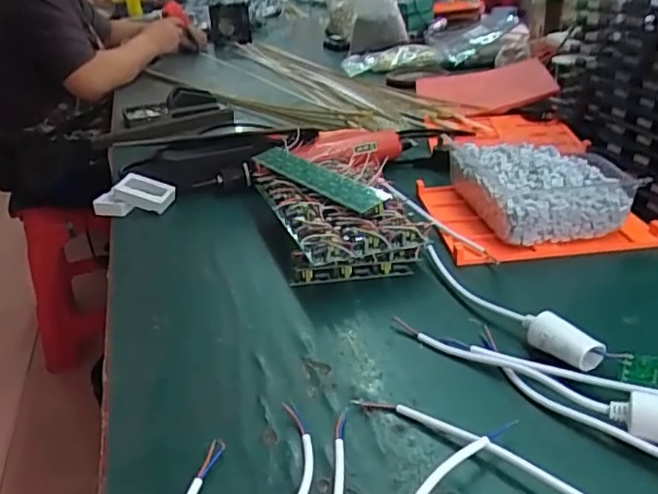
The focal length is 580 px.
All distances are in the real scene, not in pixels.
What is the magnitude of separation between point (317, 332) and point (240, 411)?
0.321 ft

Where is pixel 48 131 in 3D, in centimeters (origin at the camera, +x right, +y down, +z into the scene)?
(-70.9, -29.2, 144.8)

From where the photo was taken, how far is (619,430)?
337 millimetres

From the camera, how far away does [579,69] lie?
31.18 inches

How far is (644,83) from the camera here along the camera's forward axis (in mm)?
574

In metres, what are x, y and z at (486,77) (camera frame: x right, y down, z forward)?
(0.258, -0.278, 0.963)

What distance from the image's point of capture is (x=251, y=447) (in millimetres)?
352

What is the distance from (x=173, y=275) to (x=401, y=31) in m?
0.917

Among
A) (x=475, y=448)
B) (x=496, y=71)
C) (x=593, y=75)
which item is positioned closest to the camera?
(x=475, y=448)

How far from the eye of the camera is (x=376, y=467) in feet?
1.097

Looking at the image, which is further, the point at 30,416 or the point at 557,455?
the point at 30,416

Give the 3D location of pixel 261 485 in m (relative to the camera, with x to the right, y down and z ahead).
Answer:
(-0.038, 0.134, 0.327)

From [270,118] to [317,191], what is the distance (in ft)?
1.569

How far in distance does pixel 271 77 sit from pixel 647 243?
3.478 ft

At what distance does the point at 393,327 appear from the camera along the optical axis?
1.473 ft

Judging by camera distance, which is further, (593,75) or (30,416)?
(30,416)

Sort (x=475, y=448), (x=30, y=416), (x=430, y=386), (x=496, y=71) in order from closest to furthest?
(x=475, y=448)
(x=430, y=386)
(x=496, y=71)
(x=30, y=416)

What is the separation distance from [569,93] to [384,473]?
65.3 cm

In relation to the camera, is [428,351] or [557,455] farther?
[428,351]

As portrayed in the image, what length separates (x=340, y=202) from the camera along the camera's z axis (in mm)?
545

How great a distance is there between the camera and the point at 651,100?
0.577m

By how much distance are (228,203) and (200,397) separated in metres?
0.340

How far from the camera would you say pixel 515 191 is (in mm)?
538
